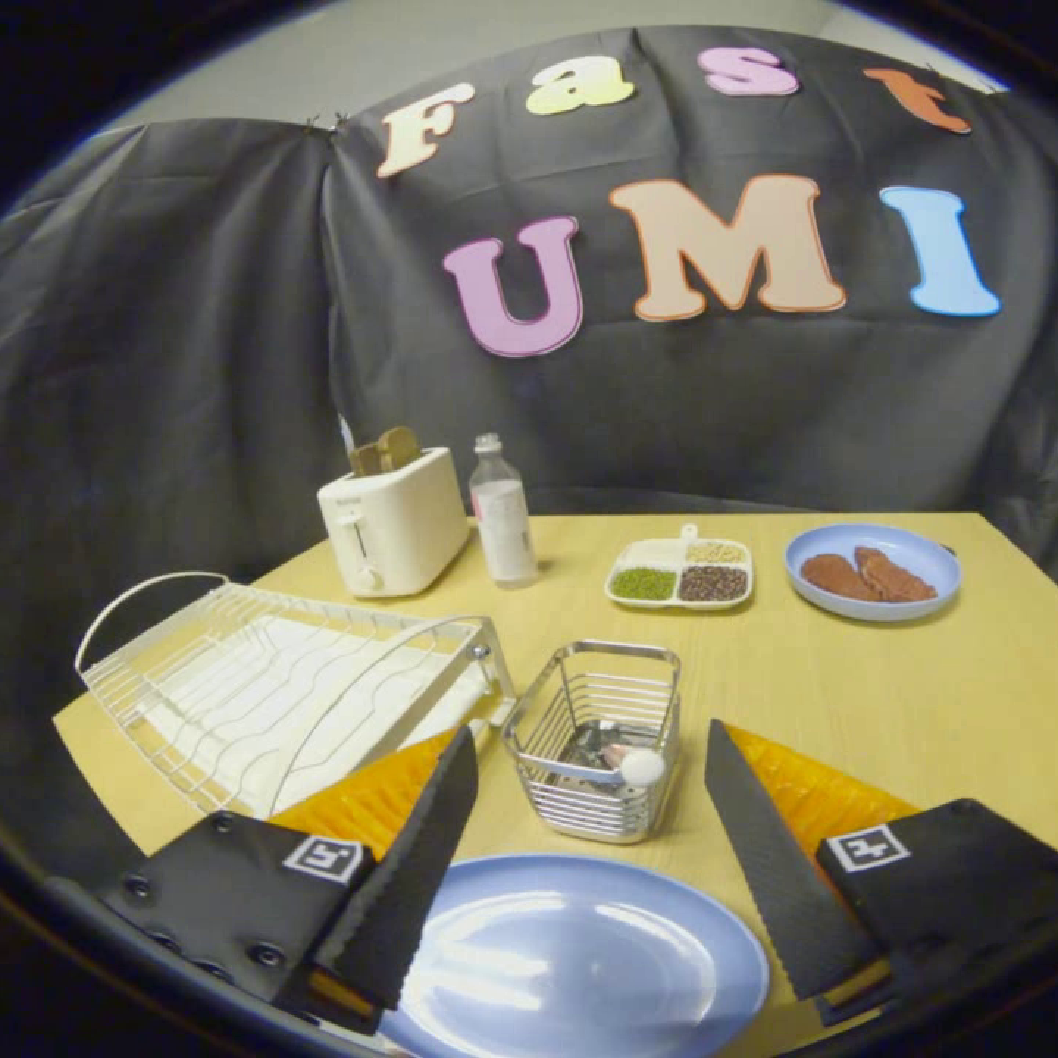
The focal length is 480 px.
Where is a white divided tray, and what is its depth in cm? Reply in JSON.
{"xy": [666, 556], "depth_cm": 54.9}
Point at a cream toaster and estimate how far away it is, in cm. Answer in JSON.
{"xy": [391, 512], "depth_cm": 52.4}
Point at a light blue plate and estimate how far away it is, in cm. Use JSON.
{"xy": [908, 548], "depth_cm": 45.8}
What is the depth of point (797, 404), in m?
0.68
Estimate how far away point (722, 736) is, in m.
0.13
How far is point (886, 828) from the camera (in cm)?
6.5
